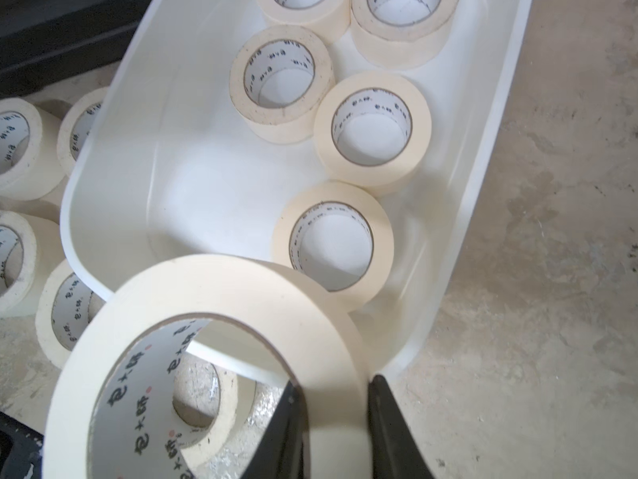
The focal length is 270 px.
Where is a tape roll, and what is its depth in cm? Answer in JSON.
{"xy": [285, 47], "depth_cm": 30.6}
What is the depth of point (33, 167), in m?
0.317
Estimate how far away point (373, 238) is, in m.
0.248
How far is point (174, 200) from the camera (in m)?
0.316
